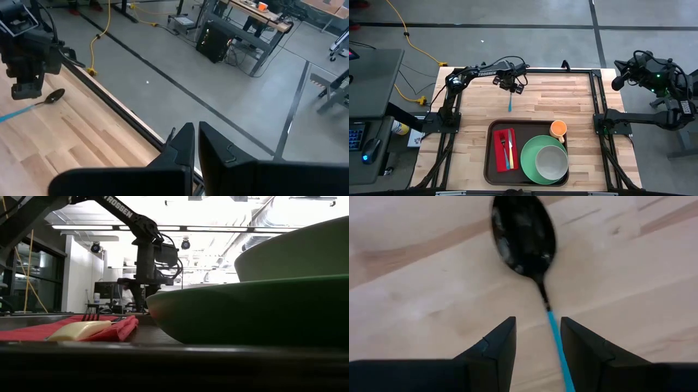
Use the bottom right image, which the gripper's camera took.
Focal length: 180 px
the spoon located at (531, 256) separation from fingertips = 0.044m
